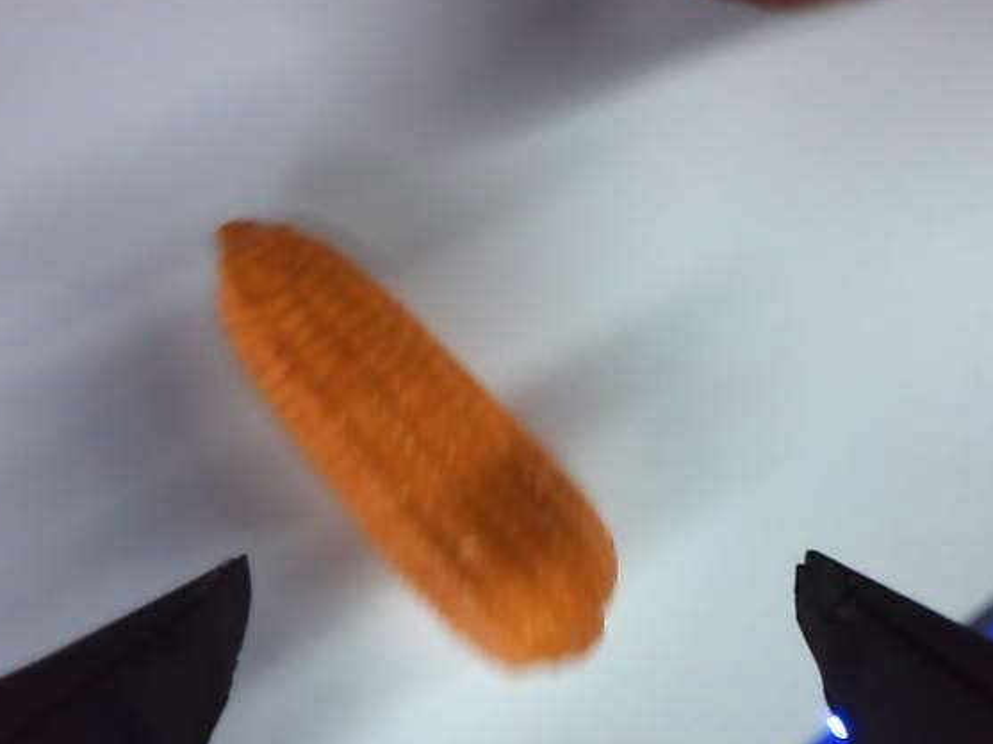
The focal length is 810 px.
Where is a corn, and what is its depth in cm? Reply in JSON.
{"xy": [418, 445], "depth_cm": 18.4}
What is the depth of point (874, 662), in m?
0.109
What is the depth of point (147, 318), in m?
0.225
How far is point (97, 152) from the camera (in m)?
0.226
